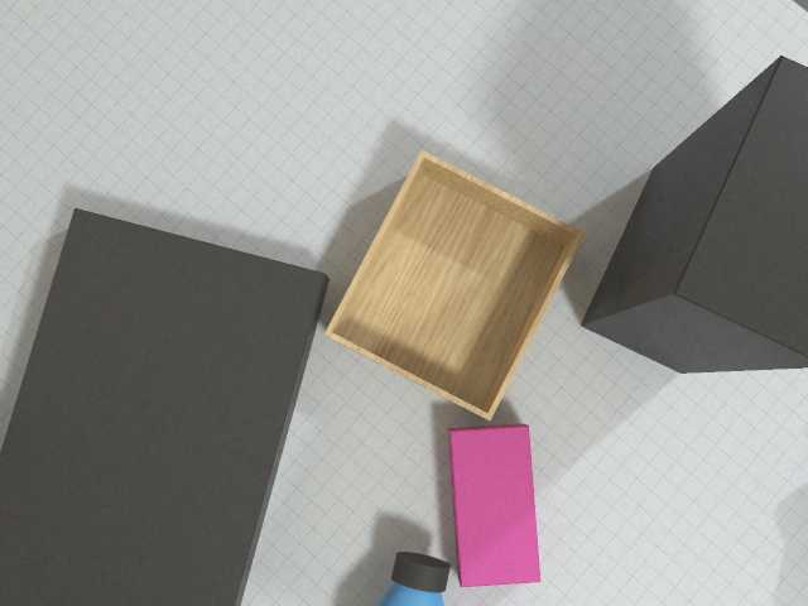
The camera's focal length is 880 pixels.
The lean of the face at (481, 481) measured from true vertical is 90 deg.
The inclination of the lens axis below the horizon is 85 deg.
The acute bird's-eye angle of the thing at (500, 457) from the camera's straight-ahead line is 3 deg.
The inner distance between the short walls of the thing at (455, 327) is 4.2 inches.
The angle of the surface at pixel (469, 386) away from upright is 90 deg.
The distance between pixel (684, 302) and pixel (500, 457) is 6.8 inches.
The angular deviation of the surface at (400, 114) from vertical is 90 deg.
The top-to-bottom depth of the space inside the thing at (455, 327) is 1.5 inches.
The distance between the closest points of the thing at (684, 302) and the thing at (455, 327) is 1.0 inches.
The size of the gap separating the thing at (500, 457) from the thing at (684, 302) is 2.6 inches.
